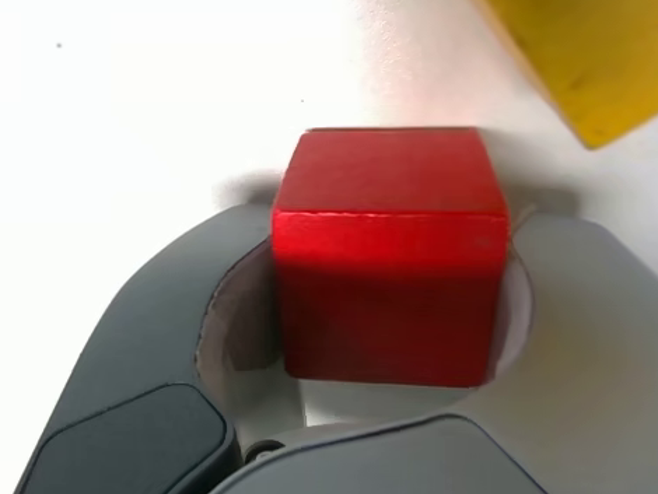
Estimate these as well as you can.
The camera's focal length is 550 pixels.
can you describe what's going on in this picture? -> a red block sits between the grey fingers of a gripper, seen up close from above. part of a yellow block shows in the top right corner, and the surface behind them is pale and very bright on the left.
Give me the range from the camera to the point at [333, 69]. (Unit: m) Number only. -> 0.121
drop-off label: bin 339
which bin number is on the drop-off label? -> the label says bin 339.
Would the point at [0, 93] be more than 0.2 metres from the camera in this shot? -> no
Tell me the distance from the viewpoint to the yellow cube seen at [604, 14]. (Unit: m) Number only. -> 0.078
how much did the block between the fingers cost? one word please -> unknown
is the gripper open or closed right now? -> closed around a block
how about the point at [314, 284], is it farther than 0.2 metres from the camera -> no
